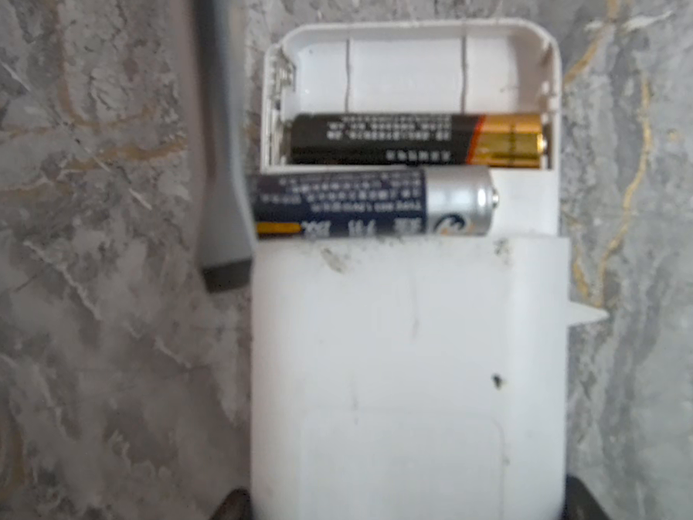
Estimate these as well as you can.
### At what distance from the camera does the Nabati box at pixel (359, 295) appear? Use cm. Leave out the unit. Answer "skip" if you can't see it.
skip

### Given point (336, 140) and point (129, 196), return the one farther from the camera.
point (129, 196)

### From where this photo was taken, how far away is point (495, 102)? Use cm. Leave out the unit.
9.4

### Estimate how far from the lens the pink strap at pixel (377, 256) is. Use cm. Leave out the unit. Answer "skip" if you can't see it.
skip

